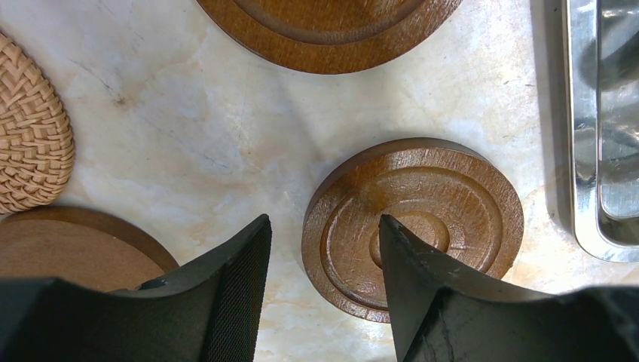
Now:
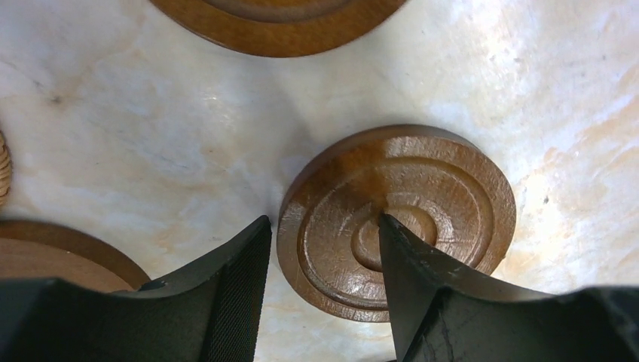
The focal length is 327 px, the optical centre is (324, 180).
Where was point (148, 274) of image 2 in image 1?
[179, 263]
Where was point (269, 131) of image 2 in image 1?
[303, 138]
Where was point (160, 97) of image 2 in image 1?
[210, 103]
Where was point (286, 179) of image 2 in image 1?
[314, 181]
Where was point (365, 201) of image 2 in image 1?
[385, 206]
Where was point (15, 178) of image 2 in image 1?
[75, 168]
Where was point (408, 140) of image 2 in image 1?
[427, 152]
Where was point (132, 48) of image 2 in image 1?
[191, 60]
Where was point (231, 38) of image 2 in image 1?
[280, 55]
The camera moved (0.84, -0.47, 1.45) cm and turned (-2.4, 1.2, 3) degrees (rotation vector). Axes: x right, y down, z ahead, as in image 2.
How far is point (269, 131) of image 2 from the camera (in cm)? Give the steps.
Match in image 1: (303, 138)
Lens distortion: small
With the camera's turn undone = (303, 138) rotated by (2.4, -1.2, -3) degrees = (293, 125)
Shift in x = 293 − 269 = 24 px
Pixels from centre = 293 − 324 = -31 px
Depth = (focal length × move right − pixels from centre × move ahead) ÷ shift = (327 × 0.84 − (-31) × 1.45) ÷ 24 = (274.68 − (-44.95)) ÷ 24 = 319.63 ÷ 24 = 13.3 cm
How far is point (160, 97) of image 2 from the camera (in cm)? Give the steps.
Match in image 1: (210, 103)
Lens distortion: small
With the camera's turn undone = (210, 103) rotated by (2.4, -1.2, -3) degrees = (197, 94)
Shift in x = 197 − 160 = 37 px
Pixels from centre = 197 − 324 = -127 px
Depth = (focal length × move right − pixels from centre × move ahead) ÷ shift = (327 × 0.84 − (-127) × 1.45) ÷ 37 = (274.68 − (-184.15)) ÷ 37 = 458.83 ÷ 37 = 12.4 cm
